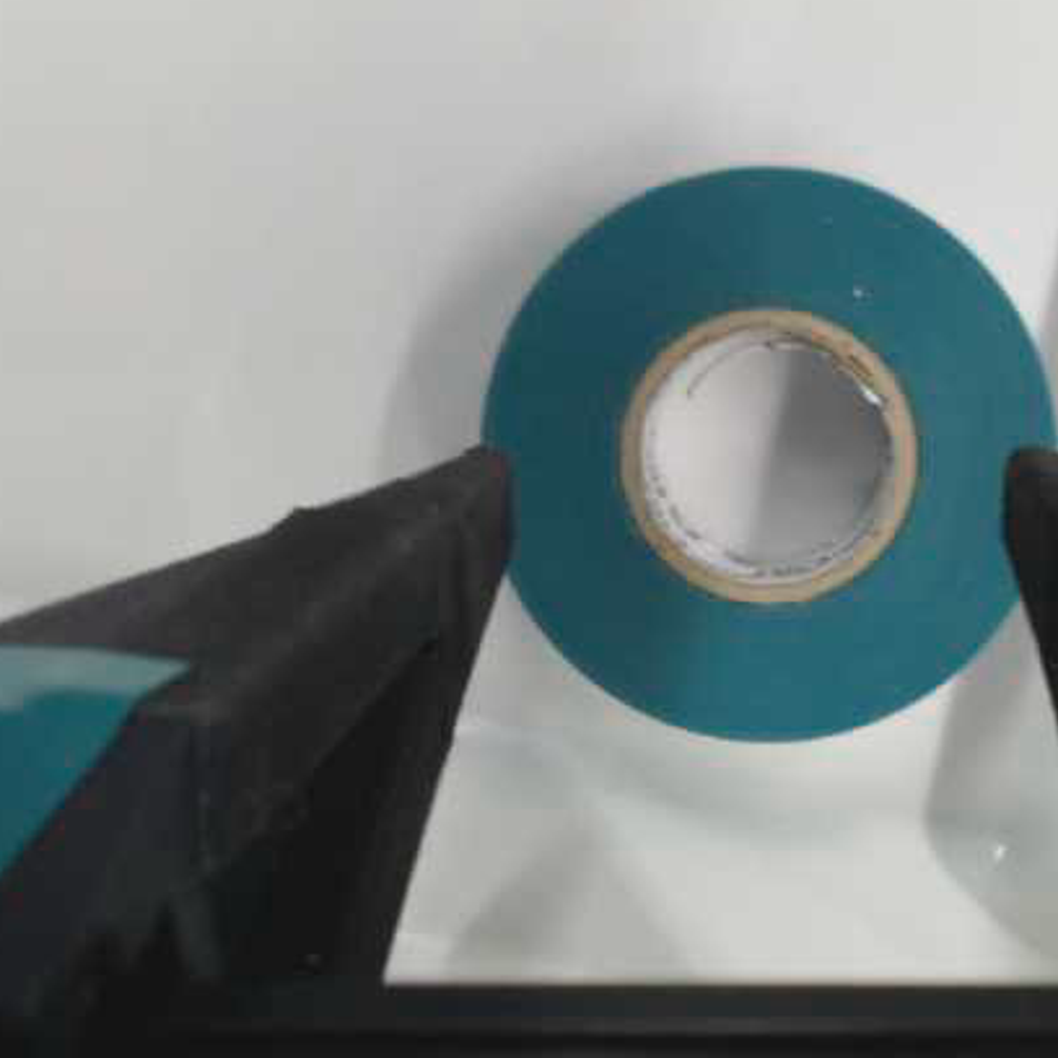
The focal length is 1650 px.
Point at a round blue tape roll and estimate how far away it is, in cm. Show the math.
Position in the image: (748, 239)
Opposite edges: (693, 730), (830, 176)
Size in pixels = √((830 − 693)² + (730 − 176)²) = 571 px
Physical size ≈ 7.1 cm
Distance = focal length × physical size / size in pixels = 1650 × 7.1 / 571 = 20.5 cm
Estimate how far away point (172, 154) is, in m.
0.227
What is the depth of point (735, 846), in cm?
22.3
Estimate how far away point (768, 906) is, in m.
0.222
